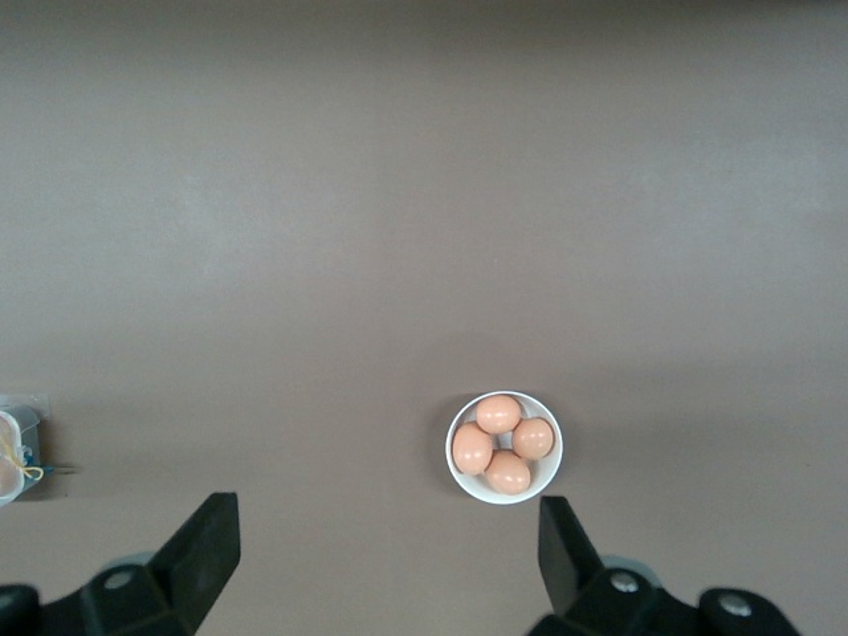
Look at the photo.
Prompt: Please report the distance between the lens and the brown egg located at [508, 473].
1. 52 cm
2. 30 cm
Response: 1

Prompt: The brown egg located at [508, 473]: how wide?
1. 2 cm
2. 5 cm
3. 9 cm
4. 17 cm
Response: 2

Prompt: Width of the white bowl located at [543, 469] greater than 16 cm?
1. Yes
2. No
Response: 2

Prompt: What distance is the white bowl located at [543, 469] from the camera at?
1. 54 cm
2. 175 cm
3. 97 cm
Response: 1

